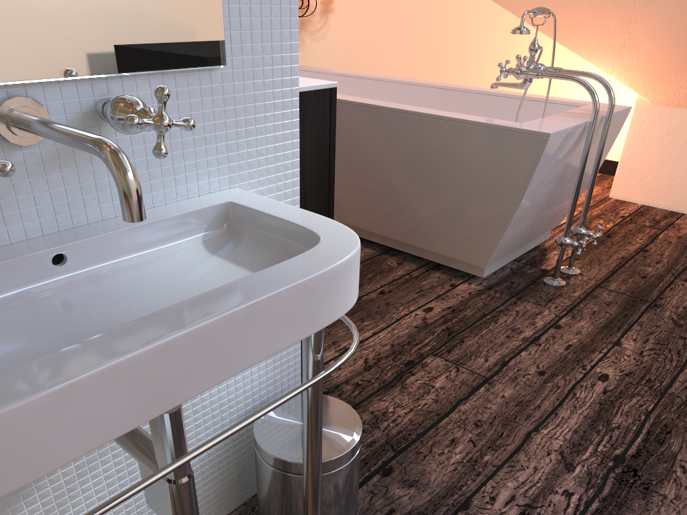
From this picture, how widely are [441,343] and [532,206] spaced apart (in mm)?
661

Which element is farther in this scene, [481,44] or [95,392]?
[481,44]

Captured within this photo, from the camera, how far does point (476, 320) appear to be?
7.06 feet

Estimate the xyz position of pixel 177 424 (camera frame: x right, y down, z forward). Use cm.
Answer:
(-19, 17, 69)

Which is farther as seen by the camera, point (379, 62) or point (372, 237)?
point (379, 62)

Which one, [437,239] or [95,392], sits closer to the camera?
[95,392]

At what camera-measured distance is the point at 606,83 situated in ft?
7.23

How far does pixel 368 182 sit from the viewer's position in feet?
8.35

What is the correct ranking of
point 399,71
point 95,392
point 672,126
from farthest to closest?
1. point 399,71
2. point 672,126
3. point 95,392

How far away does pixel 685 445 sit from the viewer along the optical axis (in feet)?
5.19

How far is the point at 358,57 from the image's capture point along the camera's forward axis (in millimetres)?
5080

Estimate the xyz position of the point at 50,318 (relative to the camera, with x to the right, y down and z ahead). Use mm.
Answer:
(-345, 44, 701)

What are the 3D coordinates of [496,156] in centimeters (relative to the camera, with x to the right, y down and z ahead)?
(54, -44, 210)

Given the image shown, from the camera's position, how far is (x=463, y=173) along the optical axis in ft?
7.26

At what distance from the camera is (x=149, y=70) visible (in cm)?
79

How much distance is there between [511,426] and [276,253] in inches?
41.5

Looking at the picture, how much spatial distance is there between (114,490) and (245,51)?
0.78 meters

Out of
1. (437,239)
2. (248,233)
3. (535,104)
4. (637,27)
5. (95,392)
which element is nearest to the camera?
(95,392)

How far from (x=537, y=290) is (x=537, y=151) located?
0.63 meters

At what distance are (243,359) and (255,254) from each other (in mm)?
255

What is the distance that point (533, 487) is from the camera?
1.44m

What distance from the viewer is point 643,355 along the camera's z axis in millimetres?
1975

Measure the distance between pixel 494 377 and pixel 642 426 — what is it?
42cm
